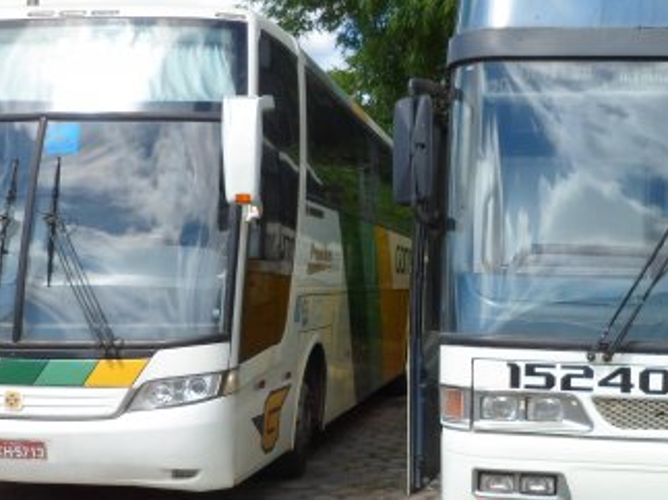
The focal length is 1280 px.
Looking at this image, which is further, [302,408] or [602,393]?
[302,408]

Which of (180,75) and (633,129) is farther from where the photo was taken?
(180,75)

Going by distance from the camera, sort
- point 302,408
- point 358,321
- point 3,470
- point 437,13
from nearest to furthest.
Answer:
point 3,470, point 302,408, point 358,321, point 437,13

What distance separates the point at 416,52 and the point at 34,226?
11149 millimetres

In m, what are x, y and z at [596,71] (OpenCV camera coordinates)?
(1.14, -0.78, 5.50)

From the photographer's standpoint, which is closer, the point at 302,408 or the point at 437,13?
the point at 302,408

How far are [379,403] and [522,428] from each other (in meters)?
8.19

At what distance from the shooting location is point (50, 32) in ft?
25.2

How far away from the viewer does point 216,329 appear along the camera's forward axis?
23.0ft

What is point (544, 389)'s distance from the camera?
5240 mm

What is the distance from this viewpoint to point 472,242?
5.51 metres

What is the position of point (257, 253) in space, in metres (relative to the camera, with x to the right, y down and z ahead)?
(-0.43, 0.02, 7.37)

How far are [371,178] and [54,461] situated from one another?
5.57 m

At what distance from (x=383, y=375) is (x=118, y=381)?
5.50 metres

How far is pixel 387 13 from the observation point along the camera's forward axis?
18292 millimetres

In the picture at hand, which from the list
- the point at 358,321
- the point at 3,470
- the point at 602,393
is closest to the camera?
the point at 602,393

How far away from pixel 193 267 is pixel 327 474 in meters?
2.62

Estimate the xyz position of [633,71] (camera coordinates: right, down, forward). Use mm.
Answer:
(1303, -777, 5473)

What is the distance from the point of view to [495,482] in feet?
17.4

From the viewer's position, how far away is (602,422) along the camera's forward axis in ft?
17.1

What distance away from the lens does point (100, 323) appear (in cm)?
698

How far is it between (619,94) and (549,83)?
31 centimetres

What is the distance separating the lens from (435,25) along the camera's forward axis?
17.2 metres
